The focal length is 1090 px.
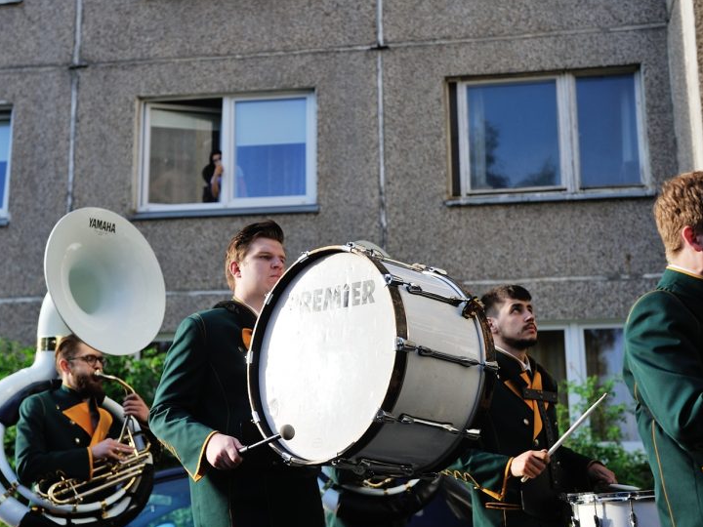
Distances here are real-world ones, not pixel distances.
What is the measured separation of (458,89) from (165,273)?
3.90 meters

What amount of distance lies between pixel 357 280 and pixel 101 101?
31.2 feet

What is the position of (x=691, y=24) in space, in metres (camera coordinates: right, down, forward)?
(3.02, -2.12, 9.78)

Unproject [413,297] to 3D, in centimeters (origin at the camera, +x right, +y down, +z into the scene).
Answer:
(21, 12, 374)

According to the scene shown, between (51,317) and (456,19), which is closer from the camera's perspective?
(51,317)

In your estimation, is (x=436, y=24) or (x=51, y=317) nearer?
(x=51, y=317)

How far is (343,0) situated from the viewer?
40.9 feet

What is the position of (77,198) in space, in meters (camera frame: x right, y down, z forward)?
(-3.15, -0.75, 12.40)

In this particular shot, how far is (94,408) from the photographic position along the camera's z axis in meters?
6.55

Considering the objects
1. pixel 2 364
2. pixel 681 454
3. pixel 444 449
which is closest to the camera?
pixel 681 454

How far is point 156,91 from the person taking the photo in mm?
12563

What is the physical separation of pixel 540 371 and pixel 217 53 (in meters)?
7.89

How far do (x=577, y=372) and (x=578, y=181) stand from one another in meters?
2.08

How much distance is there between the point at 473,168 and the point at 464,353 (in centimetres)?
855

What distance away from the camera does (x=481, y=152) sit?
1223 cm

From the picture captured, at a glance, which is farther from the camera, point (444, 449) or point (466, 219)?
point (466, 219)

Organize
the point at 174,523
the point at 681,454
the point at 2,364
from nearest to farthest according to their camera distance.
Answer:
the point at 681,454
the point at 174,523
the point at 2,364

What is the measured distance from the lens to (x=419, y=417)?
362 cm

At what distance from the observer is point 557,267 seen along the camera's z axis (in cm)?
1164

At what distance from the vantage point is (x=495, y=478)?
16.2ft

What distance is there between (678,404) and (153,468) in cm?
406

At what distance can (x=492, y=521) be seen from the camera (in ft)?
16.9

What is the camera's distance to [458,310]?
154 inches
